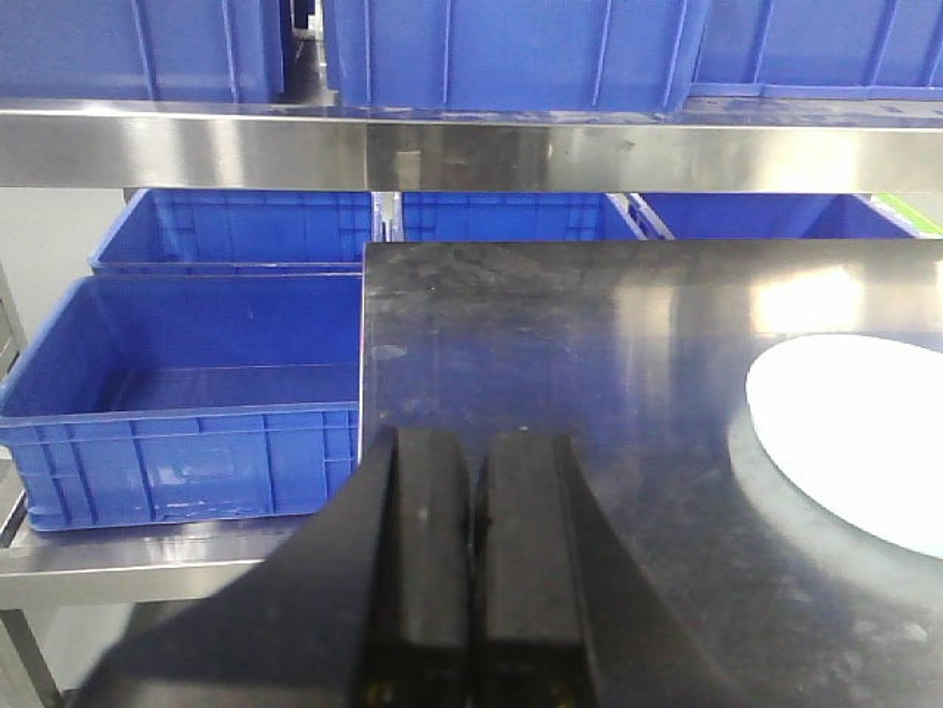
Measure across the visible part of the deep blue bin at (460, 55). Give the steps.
Real size ≈ 30.3 cm
Edge pixels: (327, 55), (696, 55)
Size in pixels = 696 − 327 = 369 px
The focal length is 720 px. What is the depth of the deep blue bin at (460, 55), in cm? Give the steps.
Depth = focal length × real size / size in pixels = 720 × 30.3 / 369 = 59.1 cm
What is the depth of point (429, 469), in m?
0.106
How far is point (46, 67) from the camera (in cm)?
54.5
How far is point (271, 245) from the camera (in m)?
1.378
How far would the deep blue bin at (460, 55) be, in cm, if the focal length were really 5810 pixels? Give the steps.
Depth = focal length × real size / size in pixels = 5810 × 30.3 / 369 = 477.1 cm
